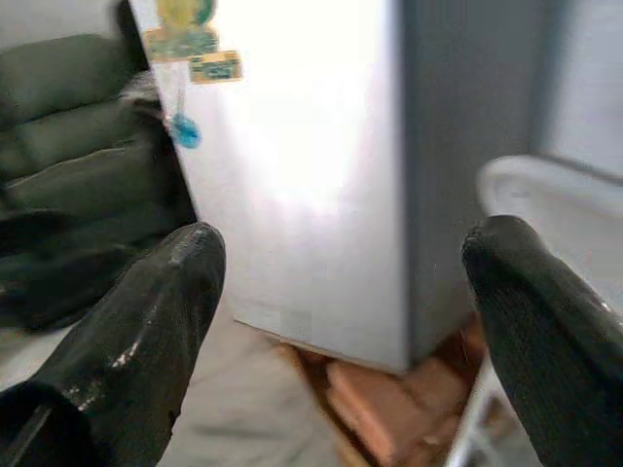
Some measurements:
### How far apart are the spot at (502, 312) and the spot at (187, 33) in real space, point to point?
64 centimetres

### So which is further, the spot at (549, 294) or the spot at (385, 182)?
the spot at (385, 182)

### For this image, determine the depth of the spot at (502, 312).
8 centimetres

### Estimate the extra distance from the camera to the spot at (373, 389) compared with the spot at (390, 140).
30 centimetres

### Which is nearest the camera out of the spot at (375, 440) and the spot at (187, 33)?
the spot at (187, 33)

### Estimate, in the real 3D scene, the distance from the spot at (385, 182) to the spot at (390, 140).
6 centimetres

